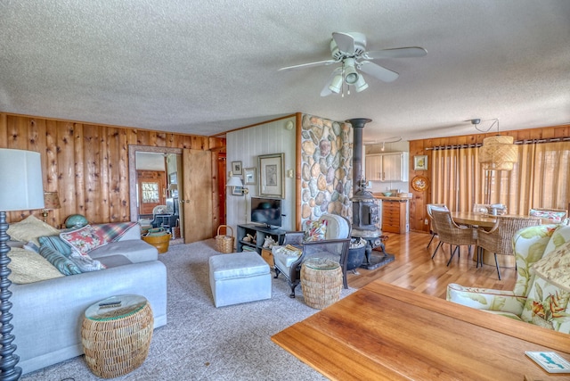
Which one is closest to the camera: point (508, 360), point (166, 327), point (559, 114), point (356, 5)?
point (508, 360)

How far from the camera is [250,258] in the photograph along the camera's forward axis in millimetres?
3191

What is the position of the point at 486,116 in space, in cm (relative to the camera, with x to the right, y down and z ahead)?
(323, -118, 425)

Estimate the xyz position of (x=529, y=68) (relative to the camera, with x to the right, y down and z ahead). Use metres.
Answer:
(2.23, -1.11, 2.42)

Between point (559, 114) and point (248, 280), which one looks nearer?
point (248, 280)

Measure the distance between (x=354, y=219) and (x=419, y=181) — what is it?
3.41 meters

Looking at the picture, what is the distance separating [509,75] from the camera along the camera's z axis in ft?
8.50

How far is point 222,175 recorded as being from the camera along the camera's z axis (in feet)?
21.5

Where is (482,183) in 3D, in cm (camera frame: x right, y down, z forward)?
(435, -16, 584)

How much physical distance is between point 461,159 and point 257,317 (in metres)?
5.88

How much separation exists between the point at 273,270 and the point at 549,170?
18.2ft

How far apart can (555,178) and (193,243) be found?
287 inches

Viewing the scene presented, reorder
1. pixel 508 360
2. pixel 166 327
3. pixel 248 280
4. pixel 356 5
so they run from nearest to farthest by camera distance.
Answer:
pixel 508 360
pixel 356 5
pixel 166 327
pixel 248 280

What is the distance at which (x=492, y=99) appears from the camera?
11.0ft

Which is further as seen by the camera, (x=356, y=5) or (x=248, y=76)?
(x=248, y=76)

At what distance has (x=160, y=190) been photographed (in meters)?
6.00

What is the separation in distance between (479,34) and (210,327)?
3184 mm

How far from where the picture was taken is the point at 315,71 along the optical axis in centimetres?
251

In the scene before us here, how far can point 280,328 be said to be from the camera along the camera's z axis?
7.91 feet

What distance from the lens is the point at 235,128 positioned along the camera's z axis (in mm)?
5188

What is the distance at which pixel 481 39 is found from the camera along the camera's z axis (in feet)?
6.34

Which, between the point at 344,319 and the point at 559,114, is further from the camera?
the point at 559,114

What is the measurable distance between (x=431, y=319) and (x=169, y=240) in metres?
5.34
